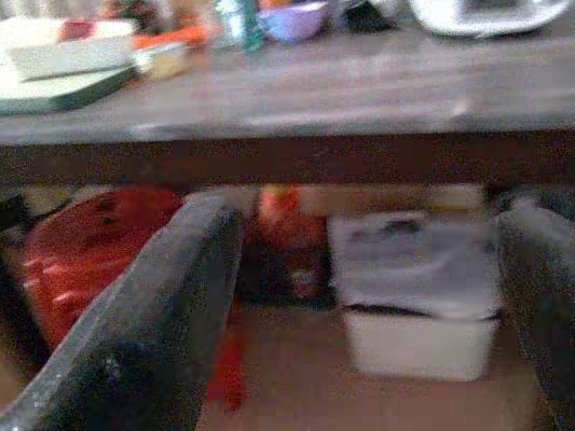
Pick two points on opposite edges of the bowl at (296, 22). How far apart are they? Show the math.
Actual size ~ 12.6 cm
Edge pixels: (263, 28), (324, 18)
Apparent size = sqrt((324 - 263)**2 + (28 - 18)**2) = 62 px
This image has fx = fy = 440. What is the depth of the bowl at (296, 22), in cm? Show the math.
Depth = focal length * actual size / apparent size = 440 * 12.6 / 62 = 89.4 cm
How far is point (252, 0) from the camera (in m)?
0.82
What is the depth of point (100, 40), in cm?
68.6
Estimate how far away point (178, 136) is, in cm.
48.5
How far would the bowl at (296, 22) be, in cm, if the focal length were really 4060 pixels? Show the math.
Depth = focal length * actual size / apparent size = 4060 * 12.6 / 62 = 825.1 cm
